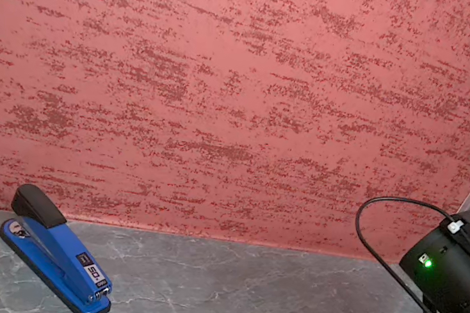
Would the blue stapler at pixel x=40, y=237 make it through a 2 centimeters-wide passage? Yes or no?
No

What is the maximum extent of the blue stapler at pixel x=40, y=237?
14.6 centimeters

